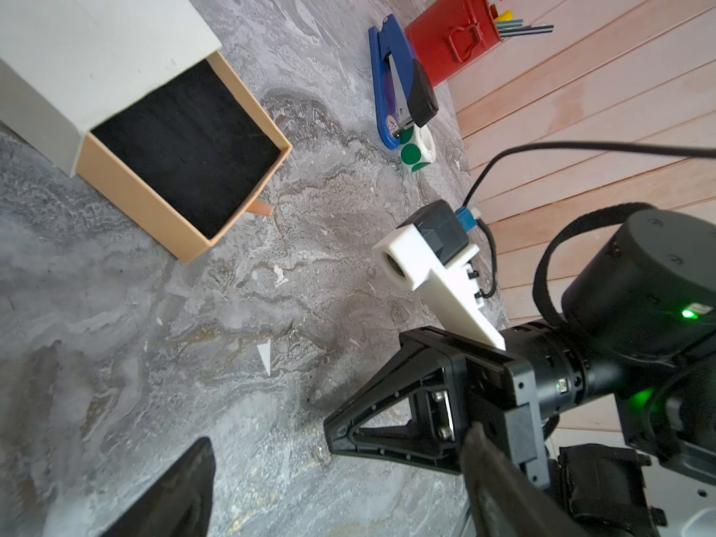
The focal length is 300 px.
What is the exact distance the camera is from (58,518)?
98 mm

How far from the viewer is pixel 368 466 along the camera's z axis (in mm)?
223

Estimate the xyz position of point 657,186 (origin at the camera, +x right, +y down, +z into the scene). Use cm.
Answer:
(49.0, -12.6, 53.3)

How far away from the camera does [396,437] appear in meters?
0.181

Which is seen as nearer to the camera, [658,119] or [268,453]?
[268,453]

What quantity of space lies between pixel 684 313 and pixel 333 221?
207mm

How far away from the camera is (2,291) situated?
100 millimetres

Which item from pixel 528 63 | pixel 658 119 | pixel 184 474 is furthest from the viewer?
pixel 528 63

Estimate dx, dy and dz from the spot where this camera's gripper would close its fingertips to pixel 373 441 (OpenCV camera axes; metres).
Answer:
(0.015, 0.044, 0.084)

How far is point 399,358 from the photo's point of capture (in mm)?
189

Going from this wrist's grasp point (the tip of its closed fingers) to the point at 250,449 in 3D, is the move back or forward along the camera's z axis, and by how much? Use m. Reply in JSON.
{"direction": "forward", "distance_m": 0.064}

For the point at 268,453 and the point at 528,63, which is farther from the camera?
the point at 528,63

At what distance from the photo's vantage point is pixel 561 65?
57.9 centimetres

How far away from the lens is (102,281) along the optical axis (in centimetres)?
12.3

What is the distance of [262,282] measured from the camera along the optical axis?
0.611ft

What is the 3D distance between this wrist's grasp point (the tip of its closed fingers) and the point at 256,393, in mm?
91

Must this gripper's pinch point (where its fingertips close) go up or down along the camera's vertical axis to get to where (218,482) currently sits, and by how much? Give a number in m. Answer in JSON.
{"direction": "down", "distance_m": 0.046}

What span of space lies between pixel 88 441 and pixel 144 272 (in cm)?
6.7

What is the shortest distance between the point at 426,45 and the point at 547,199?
368 mm

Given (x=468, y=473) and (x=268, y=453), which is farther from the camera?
(x=268, y=453)

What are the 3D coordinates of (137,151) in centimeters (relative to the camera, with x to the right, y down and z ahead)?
(-9.4, -4.6, 12.2)

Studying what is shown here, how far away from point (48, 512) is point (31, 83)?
0.452 ft

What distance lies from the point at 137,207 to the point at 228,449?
11.8 cm

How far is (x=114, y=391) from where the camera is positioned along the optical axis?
0.388ft

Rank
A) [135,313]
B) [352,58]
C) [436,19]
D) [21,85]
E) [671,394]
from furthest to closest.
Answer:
[436,19] → [352,58] → [671,394] → [135,313] → [21,85]

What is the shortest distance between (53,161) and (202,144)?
2.31 inches

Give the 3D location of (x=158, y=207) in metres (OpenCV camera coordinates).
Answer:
(-0.084, -0.024, 0.121)
